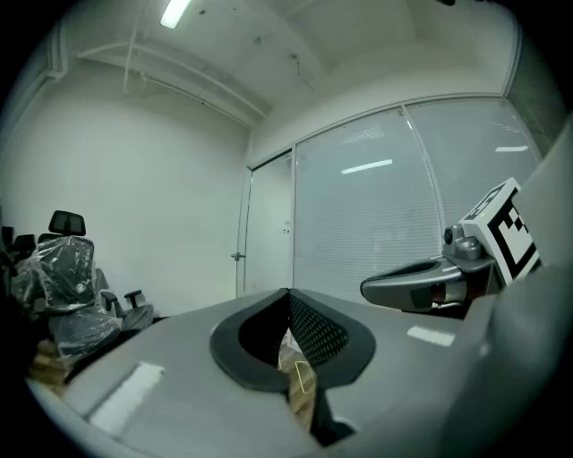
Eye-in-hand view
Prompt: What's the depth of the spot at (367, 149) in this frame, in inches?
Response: About 37.2 inches

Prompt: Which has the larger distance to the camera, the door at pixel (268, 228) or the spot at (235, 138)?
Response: The spot at (235, 138)

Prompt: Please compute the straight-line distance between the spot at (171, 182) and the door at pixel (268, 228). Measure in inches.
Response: About 53.1 inches

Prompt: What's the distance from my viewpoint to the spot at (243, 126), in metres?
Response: About 2.201 metres

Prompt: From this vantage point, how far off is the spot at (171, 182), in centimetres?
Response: About 130.9 centimetres

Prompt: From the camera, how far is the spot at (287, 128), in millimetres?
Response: About 1588 millimetres

